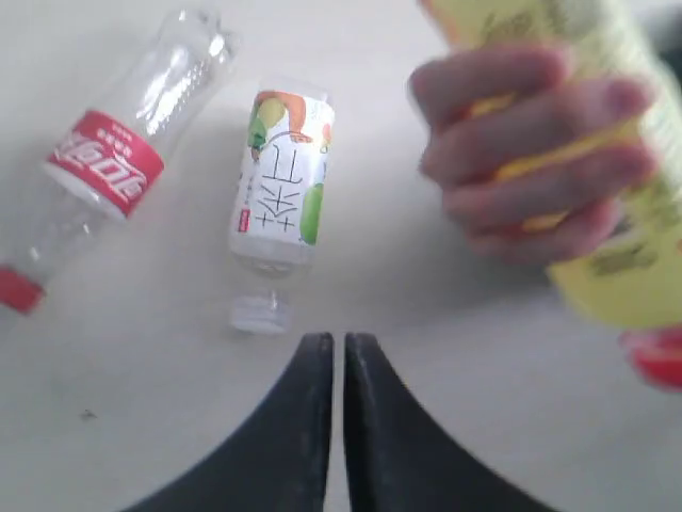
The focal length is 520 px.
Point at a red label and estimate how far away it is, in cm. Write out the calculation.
Location: (102, 154)
Opposite edges: (90, 185), (129, 130)
Span in pixels = sqrt((129 - 90)^2 + (185 - 130)^2) = 67 px
True span: about 4.5 cm
Depth = focal length * true span / span in pixels = 520 * 4.5 / 67 = 34.9 cm
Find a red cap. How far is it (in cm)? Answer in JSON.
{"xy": [19, 293], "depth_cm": 32.8}
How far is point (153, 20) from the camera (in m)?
0.436
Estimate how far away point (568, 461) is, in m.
0.422
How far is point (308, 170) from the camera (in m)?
0.368
